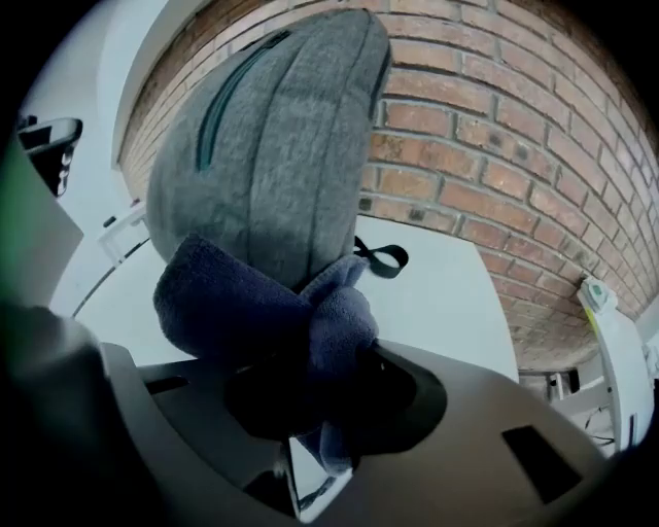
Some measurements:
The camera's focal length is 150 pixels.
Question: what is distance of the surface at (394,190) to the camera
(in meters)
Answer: Close to 0.278 meters.

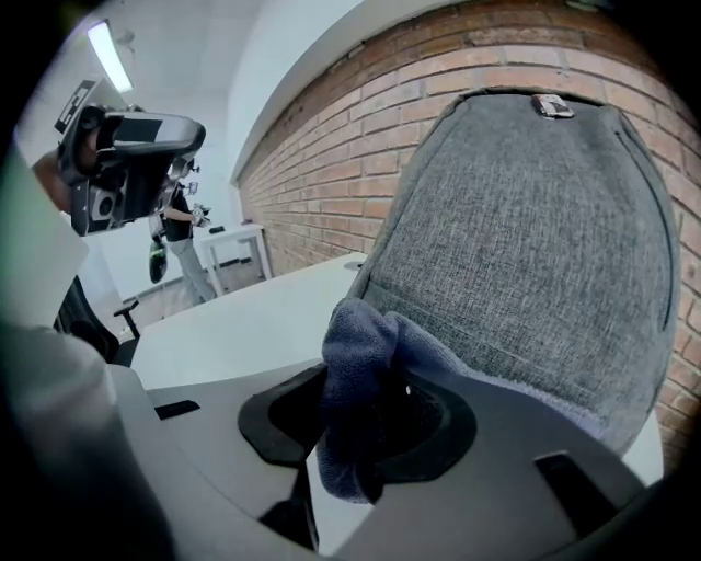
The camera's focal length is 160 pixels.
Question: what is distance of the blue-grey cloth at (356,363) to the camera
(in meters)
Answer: Close to 0.077 meters.

